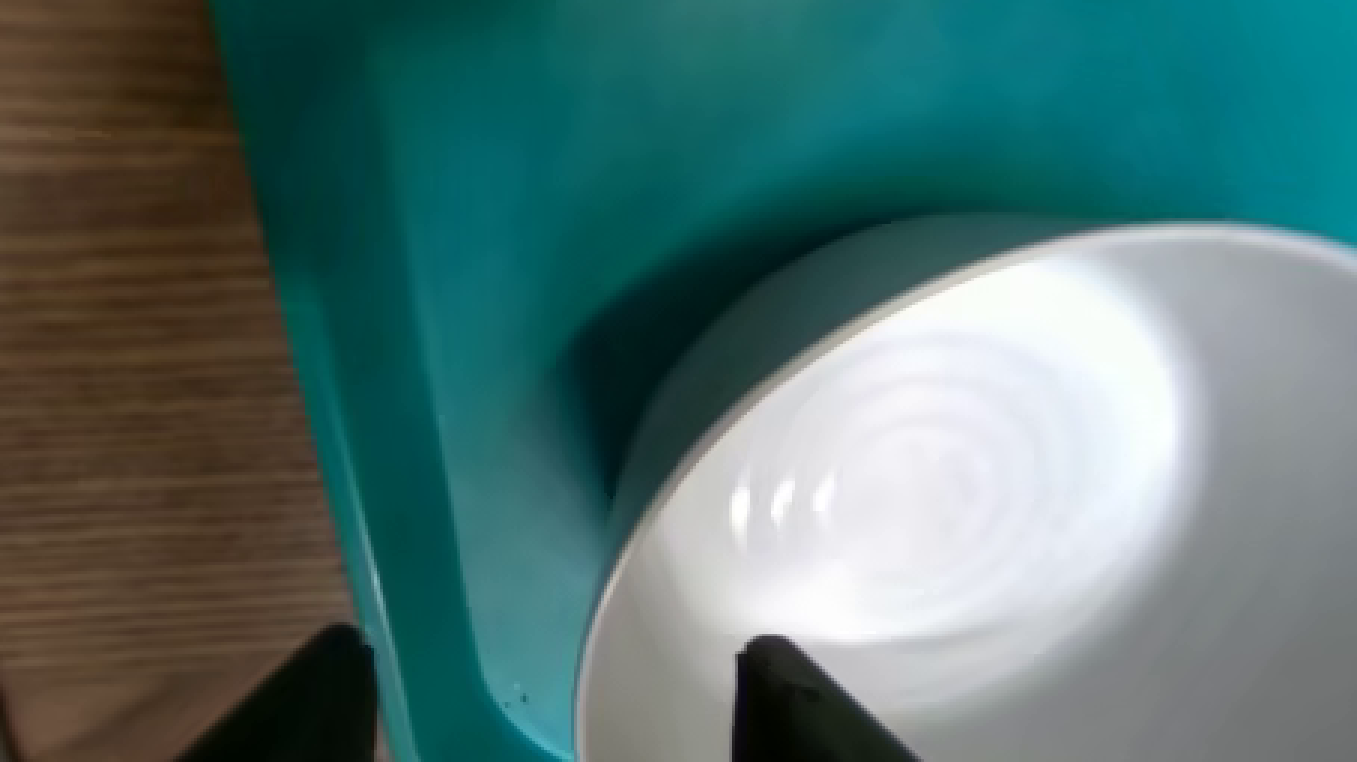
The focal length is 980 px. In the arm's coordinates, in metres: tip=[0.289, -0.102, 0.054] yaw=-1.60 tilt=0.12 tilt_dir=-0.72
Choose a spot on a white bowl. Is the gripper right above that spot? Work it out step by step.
White bowl: at (1089, 479)
Where the gripper would land: (524, 410)
Error right in the image ≈ 0.093 m
Error up in the image ≈ -0.014 m
Image right, in the arm's axes = (cos(yaw), sin(yaw)) = (cos(-1.60), sin(-1.60)) = (-0.029, -1.000)
Image up, in the arm's axes = (-sin(yaw), cos(yaw)) = (1.000, -0.029)
Move = error right × image right + error up × image up = 0.093 × (-0.029, -1.000) + (-0.014) × (1.000, -0.029) = (-0.017, -0.093) m
Goal = tip + move = (0.289, -0.102) + (-0.017, -0.093) = (0.272, -0.195) m
Length of the move = √((-0.017)² + (-0.093)²) = 0.095 m
Lined up (within 0.02 m)? 0.095 ≥ 0.02, so no
